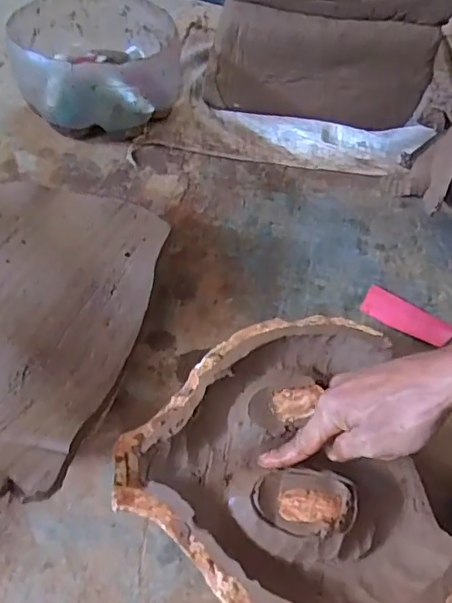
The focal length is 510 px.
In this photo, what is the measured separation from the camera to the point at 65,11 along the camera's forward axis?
79.5 cm

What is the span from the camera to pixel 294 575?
15.41 inches

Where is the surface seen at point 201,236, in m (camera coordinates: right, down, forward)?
(-0.032, -0.084, 0.663)

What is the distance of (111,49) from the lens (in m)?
0.868

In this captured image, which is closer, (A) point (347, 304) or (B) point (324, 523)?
(B) point (324, 523)

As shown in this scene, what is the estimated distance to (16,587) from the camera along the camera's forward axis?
1.351 feet

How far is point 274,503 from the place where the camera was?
16.26 inches

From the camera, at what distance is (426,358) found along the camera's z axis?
0.379 meters

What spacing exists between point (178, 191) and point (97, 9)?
0.364m

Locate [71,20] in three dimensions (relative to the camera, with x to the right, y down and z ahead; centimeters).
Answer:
(-24.6, -44.7, 80.9)

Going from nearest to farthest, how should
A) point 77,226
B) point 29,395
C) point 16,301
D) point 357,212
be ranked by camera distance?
1. point 29,395
2. point 16,301
3. point 77,226
4. point 357,212

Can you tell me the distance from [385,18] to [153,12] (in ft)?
1.136

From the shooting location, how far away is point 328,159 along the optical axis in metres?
0.767

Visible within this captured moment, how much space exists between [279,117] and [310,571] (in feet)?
2.086

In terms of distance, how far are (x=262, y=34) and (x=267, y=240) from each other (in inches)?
11.66

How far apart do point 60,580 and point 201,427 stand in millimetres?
167

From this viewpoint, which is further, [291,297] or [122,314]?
[291,297]

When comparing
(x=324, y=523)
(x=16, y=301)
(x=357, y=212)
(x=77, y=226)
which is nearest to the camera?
(x=324, y=523)

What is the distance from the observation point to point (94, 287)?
1.686 ft

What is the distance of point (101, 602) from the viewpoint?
41.1 centimetres

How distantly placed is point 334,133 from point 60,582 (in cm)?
67.8

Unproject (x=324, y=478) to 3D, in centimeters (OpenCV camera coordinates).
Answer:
(8.1, 14.6, 42.3)

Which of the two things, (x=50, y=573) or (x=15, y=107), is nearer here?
(x=50, y=573)
